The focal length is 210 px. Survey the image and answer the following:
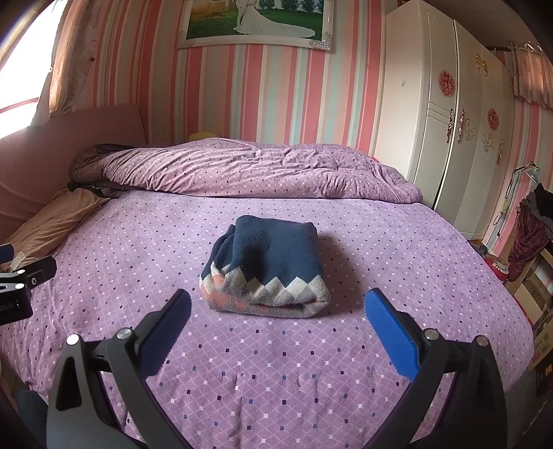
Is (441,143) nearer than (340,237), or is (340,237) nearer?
(340,237)

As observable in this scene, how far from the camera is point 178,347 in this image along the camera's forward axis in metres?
0.329

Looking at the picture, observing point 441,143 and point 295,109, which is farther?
point 295,109

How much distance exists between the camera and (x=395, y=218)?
879 mm

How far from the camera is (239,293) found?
39.3 cm

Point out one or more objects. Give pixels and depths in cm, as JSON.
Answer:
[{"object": "purple bed", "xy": [277, 373], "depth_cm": 31.2}]

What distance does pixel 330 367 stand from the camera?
0.321 m

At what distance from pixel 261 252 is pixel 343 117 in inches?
67.69

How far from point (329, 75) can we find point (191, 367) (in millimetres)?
2079

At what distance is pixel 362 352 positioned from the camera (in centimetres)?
34.3

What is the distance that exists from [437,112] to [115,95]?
262.1 cm

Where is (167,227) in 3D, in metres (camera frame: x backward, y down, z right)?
(-0.708, -0.001, -0.397)

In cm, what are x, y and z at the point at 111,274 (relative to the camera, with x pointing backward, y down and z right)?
(-45.7, 13.4, -46.7)

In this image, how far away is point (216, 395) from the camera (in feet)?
0.855

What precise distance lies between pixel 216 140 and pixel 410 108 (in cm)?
143.8

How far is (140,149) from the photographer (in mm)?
1003

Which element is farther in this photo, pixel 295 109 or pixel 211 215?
pixel 295 109

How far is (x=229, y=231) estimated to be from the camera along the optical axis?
597mm
